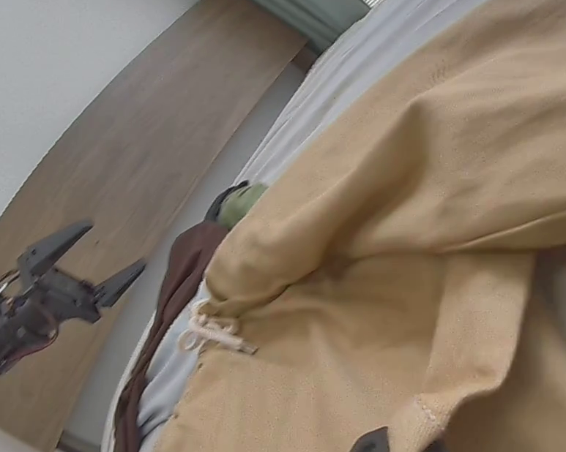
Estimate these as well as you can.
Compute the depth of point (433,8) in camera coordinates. ~44.4 centimeters
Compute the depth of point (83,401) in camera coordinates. ~88.7 centimeters
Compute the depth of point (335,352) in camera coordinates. ~17.8 centimeters
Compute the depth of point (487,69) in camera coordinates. ~12.2 centimeters
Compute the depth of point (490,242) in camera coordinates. ~9.3 centimeters
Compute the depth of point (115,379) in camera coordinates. ~92.8 centimeters
